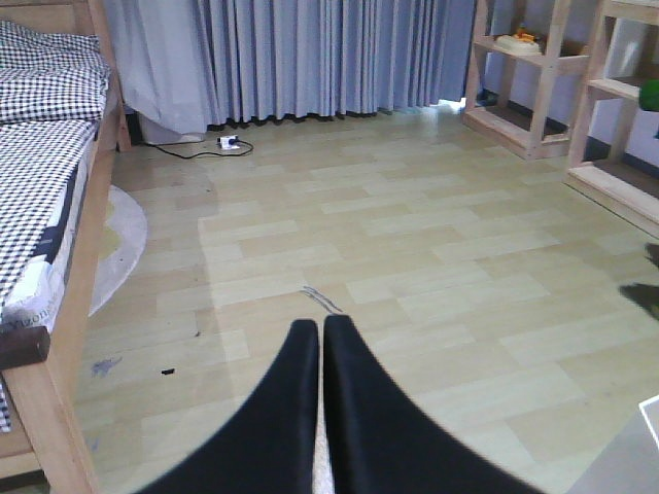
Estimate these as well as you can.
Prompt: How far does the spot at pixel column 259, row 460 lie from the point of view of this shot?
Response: 0.2 ft

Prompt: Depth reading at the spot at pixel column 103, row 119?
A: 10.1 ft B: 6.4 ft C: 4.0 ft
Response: B

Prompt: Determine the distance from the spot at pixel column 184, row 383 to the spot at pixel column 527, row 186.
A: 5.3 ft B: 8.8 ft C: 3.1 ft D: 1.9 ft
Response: A

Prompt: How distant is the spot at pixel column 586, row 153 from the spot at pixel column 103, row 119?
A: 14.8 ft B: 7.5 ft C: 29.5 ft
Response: B

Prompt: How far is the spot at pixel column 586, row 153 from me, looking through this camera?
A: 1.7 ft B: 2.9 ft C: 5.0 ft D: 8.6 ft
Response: D

